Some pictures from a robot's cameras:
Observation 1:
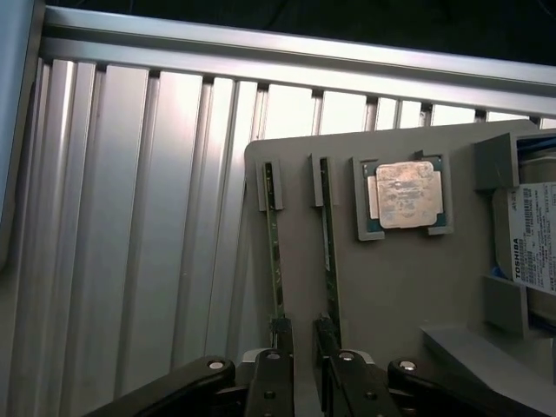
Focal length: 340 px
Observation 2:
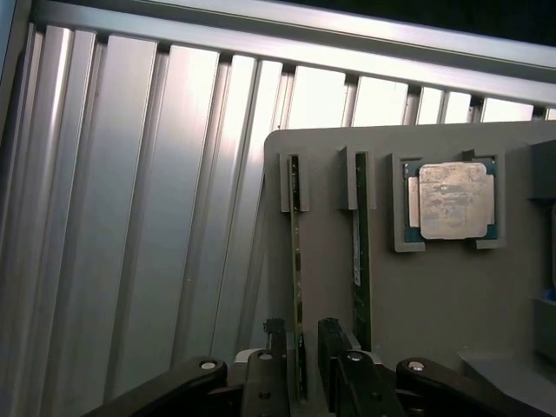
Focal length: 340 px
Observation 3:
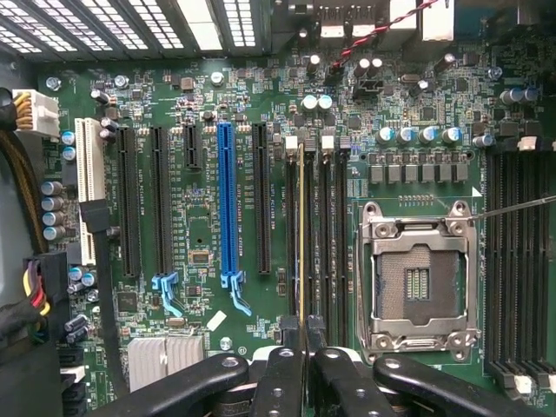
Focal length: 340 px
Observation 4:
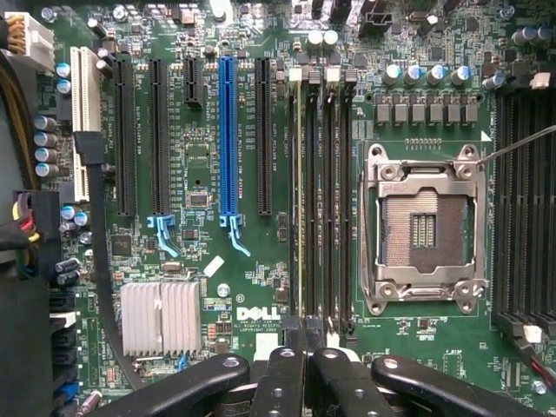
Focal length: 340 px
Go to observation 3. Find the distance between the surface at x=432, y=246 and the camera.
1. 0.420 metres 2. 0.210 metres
2
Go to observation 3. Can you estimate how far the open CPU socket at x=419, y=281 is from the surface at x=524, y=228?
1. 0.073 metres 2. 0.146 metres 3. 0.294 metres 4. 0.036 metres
1
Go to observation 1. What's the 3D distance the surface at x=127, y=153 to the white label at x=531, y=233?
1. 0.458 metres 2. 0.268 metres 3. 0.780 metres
2
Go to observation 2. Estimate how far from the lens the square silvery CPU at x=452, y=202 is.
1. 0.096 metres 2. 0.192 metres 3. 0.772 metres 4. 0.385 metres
2
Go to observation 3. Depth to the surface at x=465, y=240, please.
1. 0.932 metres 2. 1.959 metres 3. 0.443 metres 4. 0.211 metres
4
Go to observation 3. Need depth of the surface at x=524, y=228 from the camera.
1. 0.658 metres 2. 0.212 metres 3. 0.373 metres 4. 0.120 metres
2
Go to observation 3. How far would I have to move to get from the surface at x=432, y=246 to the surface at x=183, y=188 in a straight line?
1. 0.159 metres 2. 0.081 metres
1
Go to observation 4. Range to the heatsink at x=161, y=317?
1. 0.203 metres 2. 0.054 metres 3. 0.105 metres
1
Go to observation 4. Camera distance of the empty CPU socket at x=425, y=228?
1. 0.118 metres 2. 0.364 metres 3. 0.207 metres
3
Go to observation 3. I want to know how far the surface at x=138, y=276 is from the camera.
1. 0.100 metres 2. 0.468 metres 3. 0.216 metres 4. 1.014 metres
3
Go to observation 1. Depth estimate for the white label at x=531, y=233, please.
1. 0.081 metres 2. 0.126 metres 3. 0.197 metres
3
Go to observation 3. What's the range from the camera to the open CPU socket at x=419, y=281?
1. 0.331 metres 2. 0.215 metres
2
